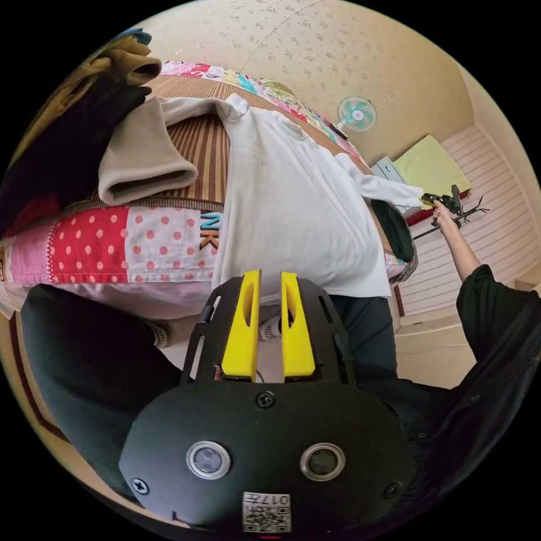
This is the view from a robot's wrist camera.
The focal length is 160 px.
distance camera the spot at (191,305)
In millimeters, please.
231 mm.
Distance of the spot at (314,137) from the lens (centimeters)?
54 cm.
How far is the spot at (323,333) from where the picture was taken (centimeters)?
8 cm.
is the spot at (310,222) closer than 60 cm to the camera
Yes.
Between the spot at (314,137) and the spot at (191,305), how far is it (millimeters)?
805 mm.
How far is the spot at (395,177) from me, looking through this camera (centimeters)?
147 cm.
